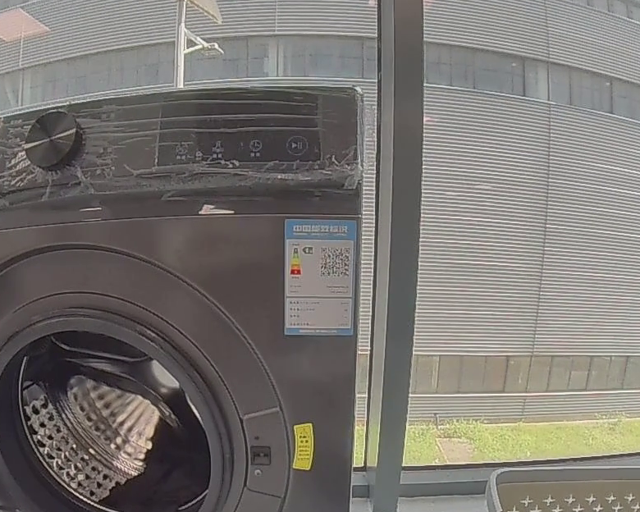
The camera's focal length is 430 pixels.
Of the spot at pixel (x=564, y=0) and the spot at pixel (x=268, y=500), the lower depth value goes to the spot at pixel (x=268, y=500).
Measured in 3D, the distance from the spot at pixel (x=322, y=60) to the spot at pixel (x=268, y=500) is 95.9 cm.
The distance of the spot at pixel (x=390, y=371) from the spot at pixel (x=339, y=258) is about 61.2 cm.
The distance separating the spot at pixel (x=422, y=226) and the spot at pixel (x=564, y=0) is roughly 73.8 cm.
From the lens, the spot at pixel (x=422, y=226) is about 103.1 cm away.
